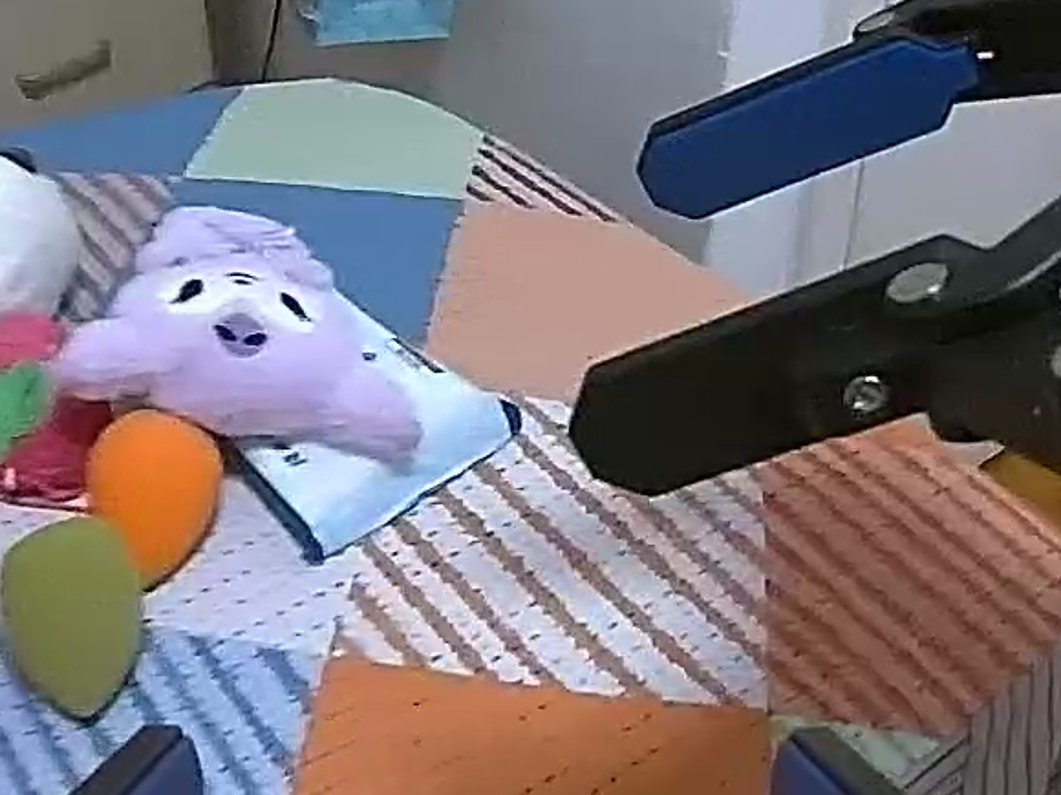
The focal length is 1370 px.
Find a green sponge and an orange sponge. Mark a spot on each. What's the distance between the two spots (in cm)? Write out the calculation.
Green sponge: pixel (66, 582), depth ≈ 35.2 cm
Orange sponge: pixel (158, 474), depth ≈ 38.6 cm
Offset across the image ≈ 3.3 cm
Depth offset = 38.6 - 35.2 = 3.4 cm
Total distance = √(offset across the image² + depth offset²) = √(3.3² + 3.4²) = 4.7 cm
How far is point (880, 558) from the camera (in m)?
0.401
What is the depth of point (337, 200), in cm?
56.0
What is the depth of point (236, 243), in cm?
42.6
